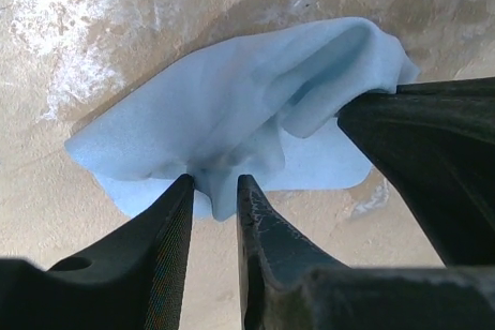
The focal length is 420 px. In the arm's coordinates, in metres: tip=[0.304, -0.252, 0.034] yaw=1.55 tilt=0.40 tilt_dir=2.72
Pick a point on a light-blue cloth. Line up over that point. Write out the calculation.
Light-blue cloth: at (249, 104)
Where the gripper would land: (214, 178)
Gap right in the image ≈ 0.011 m
Gap up in the image ≈ 0.031 m
Image right, in the arm's axes = (cos(yaw), sin(yaw)) = (cos(1.55), sin(1.55)) = (0.021, 1.000)
Image up, in the arm's axes = (-sin(yaw), cos(yaw)) = (-1.000, 0.021)
Move = gap right * image right + gap up * image up = 0.011 * (0.021, 1.000) + 0.031 * (-1.000, 0.021) = (-0.031, 0.012) m
New position = tip + move = (0.304, -0.252) + (-0.031, 0.012) = (0.273, -0.240) m
Length of the move = sqrt((-0.031)^2 + 0.012^2) = 0.033 m
Lined up before moving (within 0.02 m)? 0.033 >= 0.02, so no
